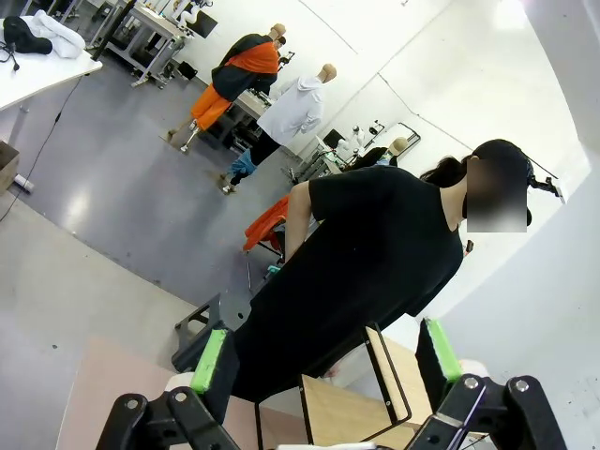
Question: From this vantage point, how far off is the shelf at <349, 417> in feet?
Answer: 2.1 feet.

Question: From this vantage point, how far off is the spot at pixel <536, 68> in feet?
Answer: 10.2 feet.

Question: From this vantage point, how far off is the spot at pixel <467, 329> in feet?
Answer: 7.2 feet.

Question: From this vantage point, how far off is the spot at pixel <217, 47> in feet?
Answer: 16.7 feet.

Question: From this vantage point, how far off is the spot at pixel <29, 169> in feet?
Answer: 5.4 feet.

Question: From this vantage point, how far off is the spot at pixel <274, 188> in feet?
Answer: 14.9 feet.

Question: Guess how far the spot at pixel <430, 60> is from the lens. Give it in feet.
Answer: 17.5 feet.

